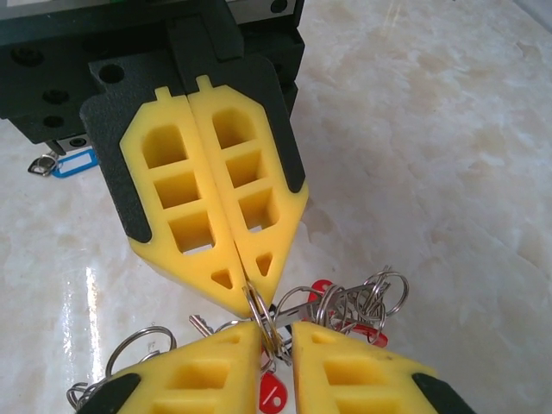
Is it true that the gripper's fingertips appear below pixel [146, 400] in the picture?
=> no
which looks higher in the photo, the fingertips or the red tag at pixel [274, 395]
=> the fingertips
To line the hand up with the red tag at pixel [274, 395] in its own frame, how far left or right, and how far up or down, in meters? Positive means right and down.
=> (-0.001, 0.146)
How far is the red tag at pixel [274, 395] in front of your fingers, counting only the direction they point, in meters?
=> 0.087
